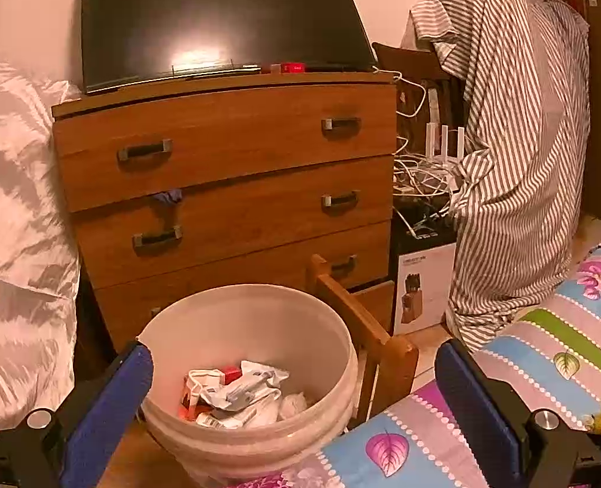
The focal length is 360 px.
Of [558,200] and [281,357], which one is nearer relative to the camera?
[281,357]

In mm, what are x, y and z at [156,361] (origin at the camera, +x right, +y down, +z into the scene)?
(-165, 135, 379)

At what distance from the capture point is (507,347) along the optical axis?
1.176 ft

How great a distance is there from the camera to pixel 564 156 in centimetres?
117.8

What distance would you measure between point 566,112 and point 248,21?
1340mm

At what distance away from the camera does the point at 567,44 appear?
4.306ft

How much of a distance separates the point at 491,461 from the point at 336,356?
31.3 cm

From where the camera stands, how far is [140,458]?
2.189 feet

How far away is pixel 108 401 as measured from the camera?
0.079 meters

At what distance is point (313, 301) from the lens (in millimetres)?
414

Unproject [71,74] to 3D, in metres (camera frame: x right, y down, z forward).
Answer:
(-0.606, -0.450, 0.749)

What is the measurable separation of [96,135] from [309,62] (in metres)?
0.590

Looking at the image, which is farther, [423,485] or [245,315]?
[245,315]

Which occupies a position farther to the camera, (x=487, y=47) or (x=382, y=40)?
(x=382, y=40)

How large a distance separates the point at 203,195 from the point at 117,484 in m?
0.658

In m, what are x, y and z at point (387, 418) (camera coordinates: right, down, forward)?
(0.077, 0.155, 0.290)

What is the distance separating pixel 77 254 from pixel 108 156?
21.4cm

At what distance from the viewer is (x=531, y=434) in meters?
0.064

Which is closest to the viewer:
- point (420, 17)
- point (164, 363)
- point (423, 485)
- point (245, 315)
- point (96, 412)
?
point (96, 412)

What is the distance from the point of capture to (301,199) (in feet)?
2.511

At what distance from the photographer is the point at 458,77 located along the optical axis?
1186 mm

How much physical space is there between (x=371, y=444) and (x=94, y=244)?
1.914 ft

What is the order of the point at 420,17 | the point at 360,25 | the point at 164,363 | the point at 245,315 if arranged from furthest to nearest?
the point at 420,17, the point at 360,25, the point at 245,315, the point at 164,363
